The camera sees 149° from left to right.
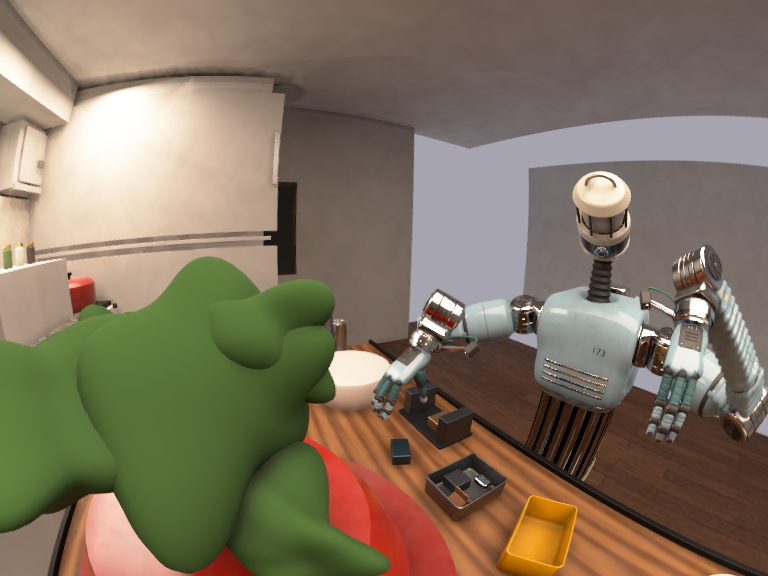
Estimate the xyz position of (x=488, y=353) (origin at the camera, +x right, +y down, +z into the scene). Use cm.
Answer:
(129.5, 81.1, 344.8)

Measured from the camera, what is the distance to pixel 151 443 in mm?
96

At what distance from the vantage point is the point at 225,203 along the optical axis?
1977 mm

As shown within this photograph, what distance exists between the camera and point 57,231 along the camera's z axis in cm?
127.0

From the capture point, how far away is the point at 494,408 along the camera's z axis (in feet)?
7.407

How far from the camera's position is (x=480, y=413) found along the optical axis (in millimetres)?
2199

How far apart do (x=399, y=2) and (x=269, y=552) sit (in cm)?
210.7

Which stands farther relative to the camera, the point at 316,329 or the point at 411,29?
the point at 411,29

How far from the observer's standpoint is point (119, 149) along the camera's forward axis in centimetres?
144.5

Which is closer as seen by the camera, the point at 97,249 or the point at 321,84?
the point at 97,249

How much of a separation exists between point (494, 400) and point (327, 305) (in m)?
2.605

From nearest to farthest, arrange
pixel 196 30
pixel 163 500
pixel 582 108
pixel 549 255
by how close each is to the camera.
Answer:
1. pixel 163 500
2. pixel 196 30
3. pixel 582 108
4. pixel 549 255

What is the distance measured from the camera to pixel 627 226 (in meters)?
0.502

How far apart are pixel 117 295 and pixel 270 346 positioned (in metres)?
2.487

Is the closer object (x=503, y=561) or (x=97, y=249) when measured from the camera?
(x=503, y=561)

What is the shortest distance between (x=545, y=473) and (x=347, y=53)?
8.515 ft

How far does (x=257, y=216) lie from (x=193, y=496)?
2304 mm

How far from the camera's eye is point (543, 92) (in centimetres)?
202.3

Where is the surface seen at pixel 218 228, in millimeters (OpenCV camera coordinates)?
(-1265, -455, 1987)

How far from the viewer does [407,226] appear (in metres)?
3.676

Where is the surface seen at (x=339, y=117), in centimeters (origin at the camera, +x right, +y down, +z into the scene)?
(-51.3, -196.7, 299.7)

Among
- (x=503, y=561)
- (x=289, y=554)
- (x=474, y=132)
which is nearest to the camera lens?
(x=289, y=554)

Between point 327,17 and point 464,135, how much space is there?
2.773m
